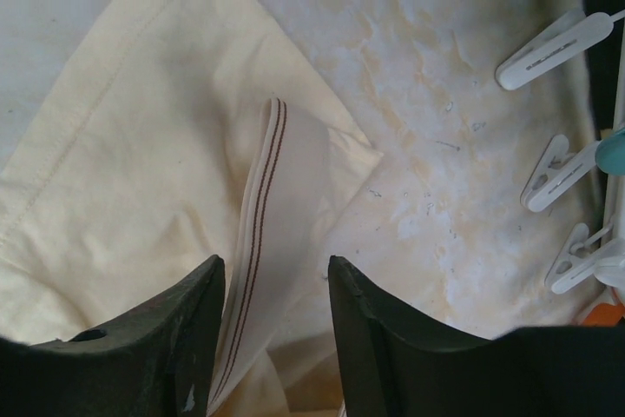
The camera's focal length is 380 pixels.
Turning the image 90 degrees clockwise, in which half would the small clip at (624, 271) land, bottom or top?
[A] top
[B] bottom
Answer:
B
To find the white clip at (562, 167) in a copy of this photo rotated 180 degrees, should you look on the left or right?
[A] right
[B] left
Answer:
B
